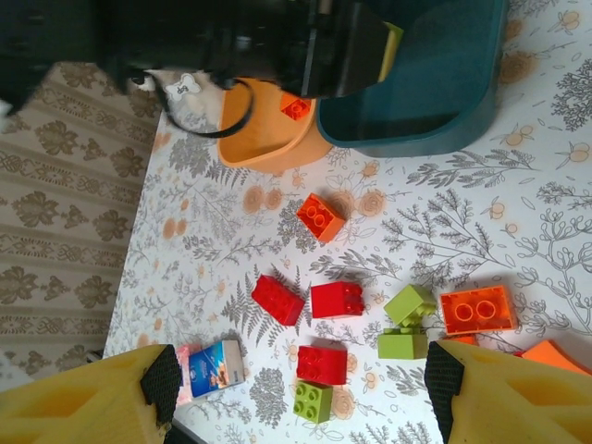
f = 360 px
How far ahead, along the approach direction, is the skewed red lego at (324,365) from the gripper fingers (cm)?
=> 18.7 cm
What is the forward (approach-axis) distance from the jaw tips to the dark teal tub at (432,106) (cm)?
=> 29.7 cm
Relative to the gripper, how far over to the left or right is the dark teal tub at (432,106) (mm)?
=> 132 mm to the right
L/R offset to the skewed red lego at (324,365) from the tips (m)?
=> 0.025 m to the right
